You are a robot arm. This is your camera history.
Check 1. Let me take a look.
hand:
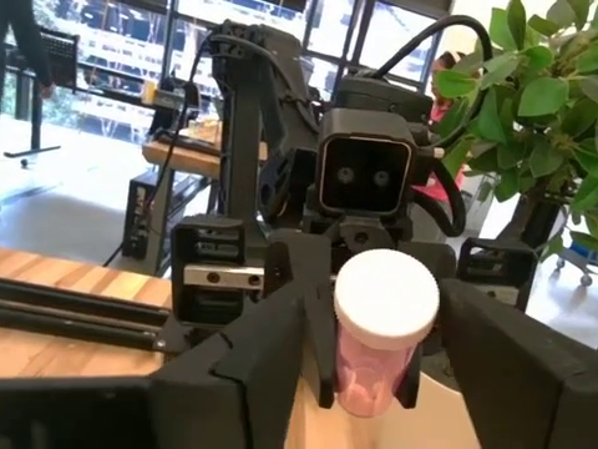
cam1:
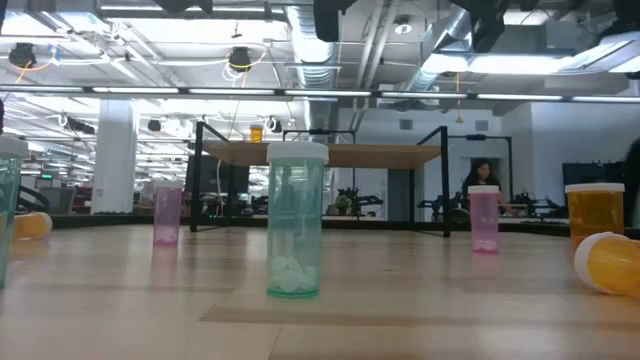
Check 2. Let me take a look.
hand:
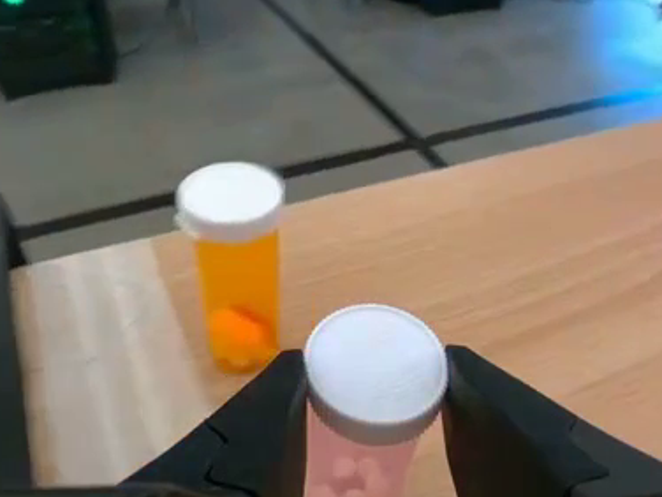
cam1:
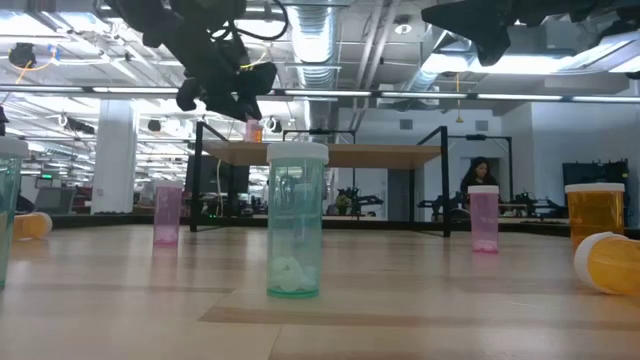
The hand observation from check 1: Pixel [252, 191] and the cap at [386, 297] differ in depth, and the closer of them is the cap at [386, 297].
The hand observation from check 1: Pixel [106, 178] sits 3.87 metres from the camera.
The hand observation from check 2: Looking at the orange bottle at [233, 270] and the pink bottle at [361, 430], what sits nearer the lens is the pink bottle.
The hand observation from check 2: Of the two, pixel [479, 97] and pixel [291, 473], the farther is pixel [479, 97].
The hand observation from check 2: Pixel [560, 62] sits 2.82 metres from the camera.
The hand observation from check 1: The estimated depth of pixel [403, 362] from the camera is 0.11 metres.
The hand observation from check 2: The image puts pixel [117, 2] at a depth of 3.15 metres.
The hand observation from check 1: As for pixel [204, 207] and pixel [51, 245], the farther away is pixel [204, 207].
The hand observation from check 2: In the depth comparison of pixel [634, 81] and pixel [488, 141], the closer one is pixel [488, 141].
